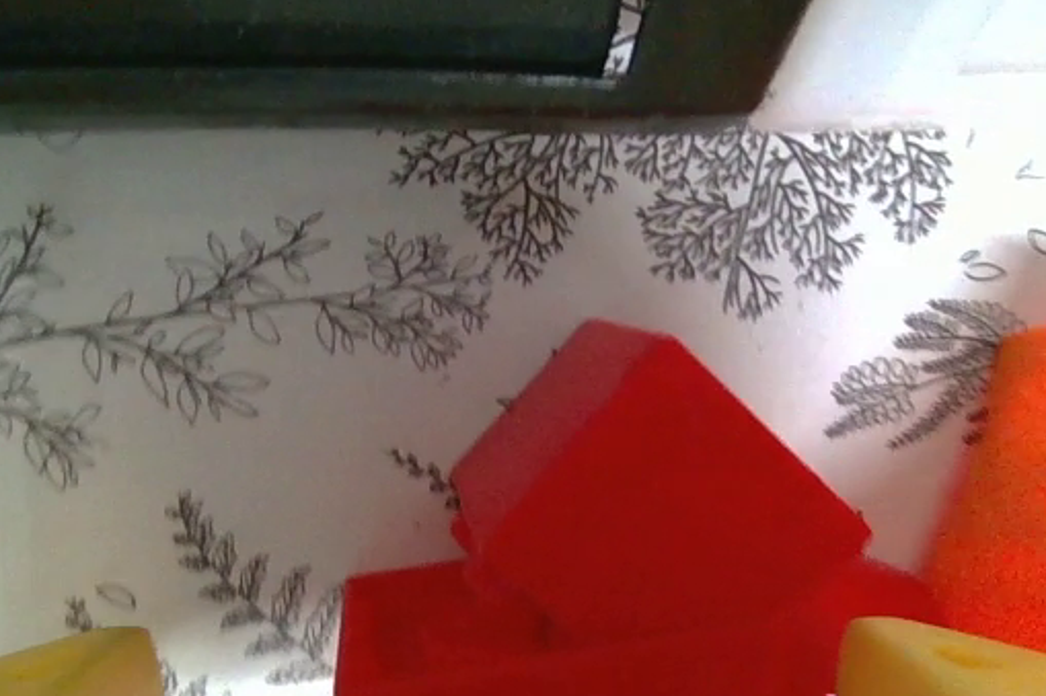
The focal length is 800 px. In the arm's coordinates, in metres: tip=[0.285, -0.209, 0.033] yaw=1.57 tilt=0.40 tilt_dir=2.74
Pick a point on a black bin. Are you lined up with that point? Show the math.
Black bin: pixel (231, 89)
Spot straight below the gripper: (499, 659)
Offset right in the image: about -0.026 m
Offset up in the image: about 0.061 m
Image right, in the arm's axes = (cos(yaw), sin(yaw)) = (cos(1.57), sin(1.57)) = (0.001, 1.000)
Image up, in the arm's axes = (-sin(yaw), cos(yaw)) = (-1.000, 0.001)
Move = offset right * image right + offset up * image up = -0.026 * (0.001, 1.000) + 0.061 * (-1.000, 0.001) = (-0.061, -0.026) m
New position = tip + move = (0.285, -0.209) + (-0.061, -0.026) = (0.224, -0.235) m
Length of the move = sqrt((-0.061)^2 + (-0.026)^2) = 0.066 m
Lined up (within 0.02 m)? 0.066 >= 0.02, so no
